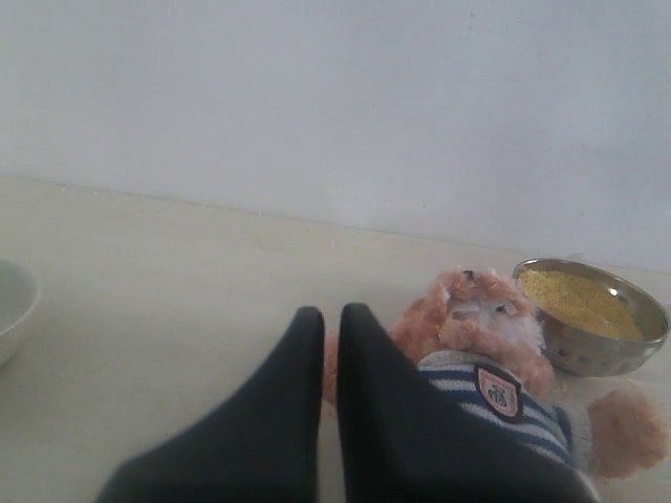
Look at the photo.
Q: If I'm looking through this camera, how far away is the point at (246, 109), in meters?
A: about 0.646 meters
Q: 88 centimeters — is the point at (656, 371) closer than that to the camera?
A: yes
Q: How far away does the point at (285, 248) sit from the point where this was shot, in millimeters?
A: about 632 millimeters
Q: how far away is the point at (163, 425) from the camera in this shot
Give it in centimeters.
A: about 36.3 centimeters
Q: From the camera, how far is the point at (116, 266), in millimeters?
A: about 538 millimeters
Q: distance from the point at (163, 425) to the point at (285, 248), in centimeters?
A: about 29.8 centimeters
